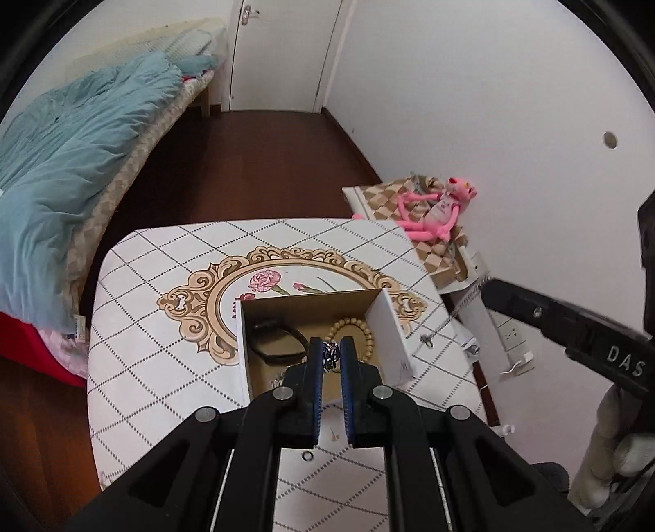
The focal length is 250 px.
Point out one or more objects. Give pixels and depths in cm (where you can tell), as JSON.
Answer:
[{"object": "wooden bead bracelet", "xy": [352, 327]}, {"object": "patterned table", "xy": [163, 368], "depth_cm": 25.4}, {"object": "open cardboard box", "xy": [389, 327], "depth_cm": 30.2}, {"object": "chain", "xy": [329, 357]}, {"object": "blue quilt", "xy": [61, 164]}, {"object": "black band", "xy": [278, 340]}]

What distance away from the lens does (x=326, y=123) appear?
193.9cm

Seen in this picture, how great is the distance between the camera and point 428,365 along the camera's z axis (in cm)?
34.0

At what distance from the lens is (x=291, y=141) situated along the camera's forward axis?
5.188 ft

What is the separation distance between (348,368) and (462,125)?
0.99 metres

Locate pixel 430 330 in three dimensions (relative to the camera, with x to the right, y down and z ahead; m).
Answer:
(0.165, 0.084, 0.377)

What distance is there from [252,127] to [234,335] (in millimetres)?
1872

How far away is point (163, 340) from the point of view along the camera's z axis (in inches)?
10.81

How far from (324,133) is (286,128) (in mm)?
303

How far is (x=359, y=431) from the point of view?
2.72 inches

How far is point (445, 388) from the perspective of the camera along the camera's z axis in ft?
1.06

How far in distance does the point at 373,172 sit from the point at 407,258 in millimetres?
1121

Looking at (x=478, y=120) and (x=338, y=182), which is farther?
(x=338, y=182)

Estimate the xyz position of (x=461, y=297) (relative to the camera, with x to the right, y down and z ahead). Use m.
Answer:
(0.506, 0.073, 0.860)

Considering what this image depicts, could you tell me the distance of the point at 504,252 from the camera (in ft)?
2.17

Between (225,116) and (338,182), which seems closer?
(338,182)

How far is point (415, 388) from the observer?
31.5cm

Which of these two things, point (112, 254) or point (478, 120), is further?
point (478, 120)
